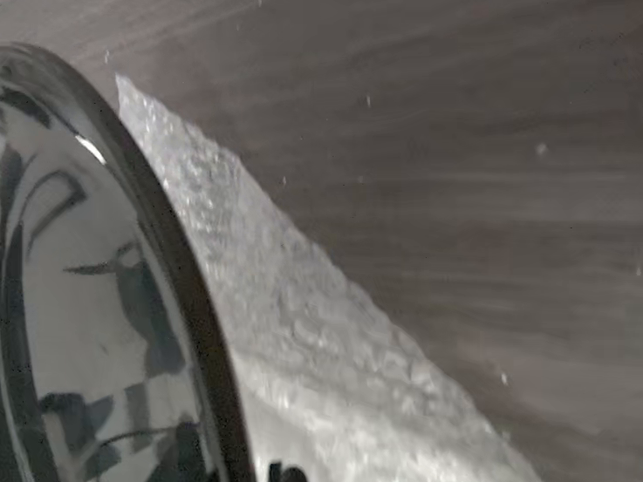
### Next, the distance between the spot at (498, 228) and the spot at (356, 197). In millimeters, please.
50

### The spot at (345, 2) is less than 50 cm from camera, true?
yes

